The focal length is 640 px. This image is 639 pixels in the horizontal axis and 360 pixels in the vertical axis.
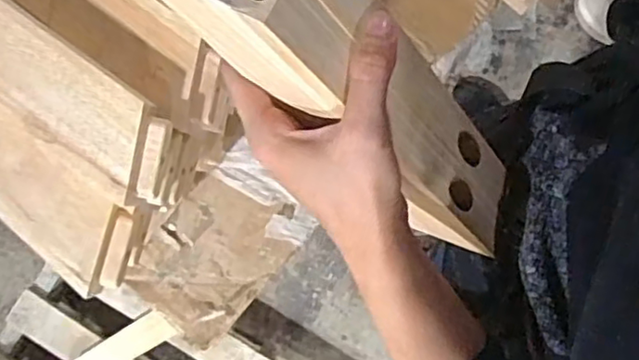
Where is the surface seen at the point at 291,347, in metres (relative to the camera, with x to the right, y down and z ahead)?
(-0.055, 0.358, 1.394)

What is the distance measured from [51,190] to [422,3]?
42.1 cm

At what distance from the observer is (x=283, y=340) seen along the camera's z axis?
4.593 ft

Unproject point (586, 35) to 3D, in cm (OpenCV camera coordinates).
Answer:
(58.5, -31.5, 134.7)

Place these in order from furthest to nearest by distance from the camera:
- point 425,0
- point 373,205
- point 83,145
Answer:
1. point 425,0
2. point 83,145
3. point 373,205

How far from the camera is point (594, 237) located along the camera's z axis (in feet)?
0.97

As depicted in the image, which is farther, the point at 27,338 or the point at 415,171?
the point at 27,338

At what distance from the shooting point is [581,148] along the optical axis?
354 mm

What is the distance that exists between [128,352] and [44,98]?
3.223 ft

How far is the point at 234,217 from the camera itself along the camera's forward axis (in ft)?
2.35

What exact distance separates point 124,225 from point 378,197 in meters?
0.22

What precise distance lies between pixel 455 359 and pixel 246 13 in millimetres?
205

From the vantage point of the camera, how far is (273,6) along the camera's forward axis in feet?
0.91

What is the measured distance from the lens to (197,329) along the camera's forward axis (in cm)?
70.4

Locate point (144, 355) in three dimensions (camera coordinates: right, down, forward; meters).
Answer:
(-0.346, 0.351, 1.334)

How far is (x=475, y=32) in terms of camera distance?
68.9 centimetres

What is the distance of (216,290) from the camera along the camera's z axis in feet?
2.32

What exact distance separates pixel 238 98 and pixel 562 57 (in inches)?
47.30

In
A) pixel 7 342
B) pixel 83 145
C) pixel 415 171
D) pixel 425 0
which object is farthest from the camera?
pixel 7 342

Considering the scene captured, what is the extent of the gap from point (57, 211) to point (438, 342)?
0.28m

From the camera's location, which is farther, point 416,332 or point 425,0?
point 425,0

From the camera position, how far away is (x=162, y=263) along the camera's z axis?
2.346 ft

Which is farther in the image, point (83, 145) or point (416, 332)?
point (83, 145)
